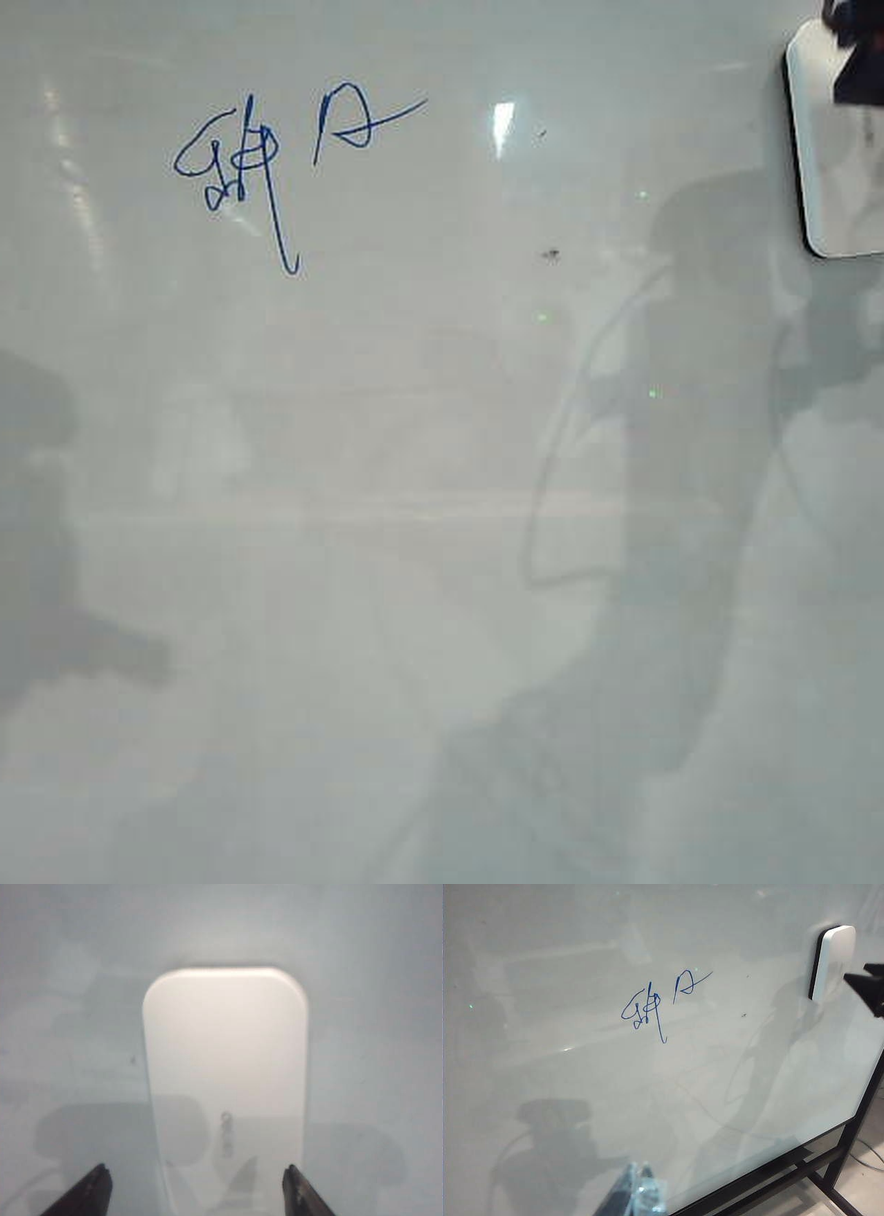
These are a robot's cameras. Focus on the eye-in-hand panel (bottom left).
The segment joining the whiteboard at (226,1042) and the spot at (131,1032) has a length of 4.8 centimeters.
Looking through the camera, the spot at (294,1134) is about 15.8 centimeters away.
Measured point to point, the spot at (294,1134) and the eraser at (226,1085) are 4.1 centimeters apart.
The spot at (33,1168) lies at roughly 19.3 centimeters from the camera.
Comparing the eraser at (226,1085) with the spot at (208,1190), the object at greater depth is the spot at (208,1190).
